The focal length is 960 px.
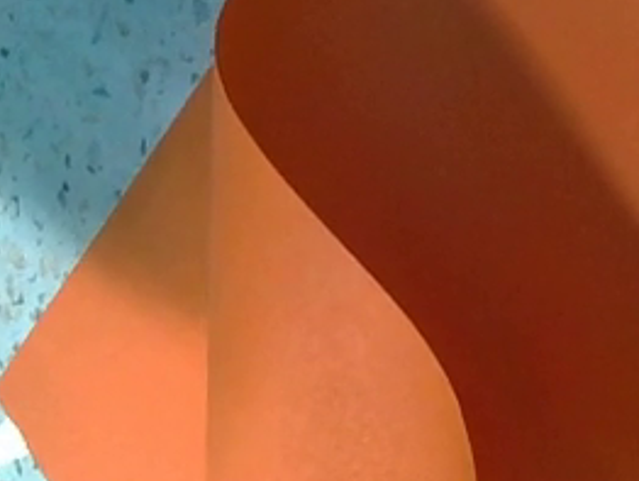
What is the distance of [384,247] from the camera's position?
12.0cm

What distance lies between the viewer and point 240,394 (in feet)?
0.419

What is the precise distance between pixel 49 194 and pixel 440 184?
0.075m

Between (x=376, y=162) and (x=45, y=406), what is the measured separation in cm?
8.0

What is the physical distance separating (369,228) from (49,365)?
72mm

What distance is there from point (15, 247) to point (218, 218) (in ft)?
0.162

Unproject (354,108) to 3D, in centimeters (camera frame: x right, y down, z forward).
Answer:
(0.5, -1.6, 12.2)

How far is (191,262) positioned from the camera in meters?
0.144

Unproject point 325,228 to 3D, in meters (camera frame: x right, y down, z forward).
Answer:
(0.001, -0.001, 0.118)

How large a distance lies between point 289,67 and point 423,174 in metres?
0.024

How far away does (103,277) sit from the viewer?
15.6cm

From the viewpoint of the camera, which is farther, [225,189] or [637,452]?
[225,189]

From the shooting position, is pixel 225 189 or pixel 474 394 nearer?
pixel 474 394

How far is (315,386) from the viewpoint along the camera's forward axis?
0.385 ft

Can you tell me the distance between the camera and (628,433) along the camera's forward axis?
0.102m

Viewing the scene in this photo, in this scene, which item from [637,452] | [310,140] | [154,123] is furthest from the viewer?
[154,123]

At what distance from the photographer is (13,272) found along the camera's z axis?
6.71 inches

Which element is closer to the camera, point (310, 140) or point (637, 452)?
point (637, 452)

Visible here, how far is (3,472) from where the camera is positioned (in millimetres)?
175

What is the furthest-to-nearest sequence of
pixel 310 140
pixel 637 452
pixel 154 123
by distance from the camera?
pixel 154 123
pixel 310 140
pixel 637 452

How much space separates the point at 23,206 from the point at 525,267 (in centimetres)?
9.4

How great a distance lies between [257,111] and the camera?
0.428 feet

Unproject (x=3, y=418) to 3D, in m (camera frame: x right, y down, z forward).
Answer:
(-0.054, 0.031, 0.174)
